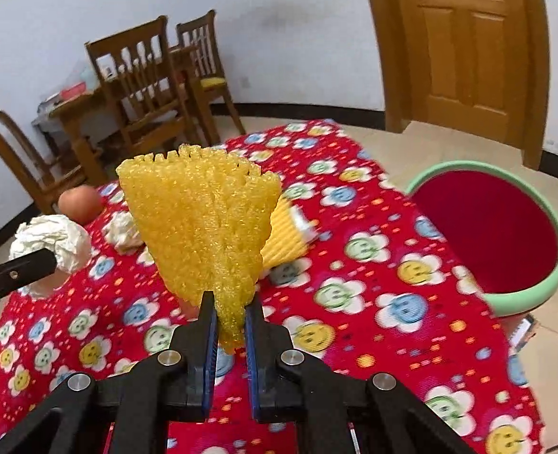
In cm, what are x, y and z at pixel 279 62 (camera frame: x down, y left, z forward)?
(-112.4, -3.8, 181.6)

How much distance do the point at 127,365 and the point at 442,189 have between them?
44.3cm

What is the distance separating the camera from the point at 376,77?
4.907ft

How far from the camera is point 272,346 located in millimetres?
85

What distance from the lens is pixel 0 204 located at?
1.593 m

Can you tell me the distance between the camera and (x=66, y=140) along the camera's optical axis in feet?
6.122

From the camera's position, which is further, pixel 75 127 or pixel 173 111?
pixel 173 111

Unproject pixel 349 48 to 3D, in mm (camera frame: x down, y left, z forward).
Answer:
(-1023, -447, 1469)

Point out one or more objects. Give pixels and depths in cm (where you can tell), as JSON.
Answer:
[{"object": "green-rimmed bin", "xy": [527, 297]}, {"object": "counter", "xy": [384, 303], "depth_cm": 21.2}]

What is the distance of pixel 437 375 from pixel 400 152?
4.918ft

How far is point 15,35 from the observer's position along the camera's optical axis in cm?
119.4

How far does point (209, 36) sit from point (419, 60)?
129.8 cm

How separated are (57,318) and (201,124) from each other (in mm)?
1492

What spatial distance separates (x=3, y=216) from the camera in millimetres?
1641

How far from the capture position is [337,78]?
1.651m

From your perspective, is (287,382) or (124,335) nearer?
(287,382)

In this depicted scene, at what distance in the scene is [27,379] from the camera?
0.187m
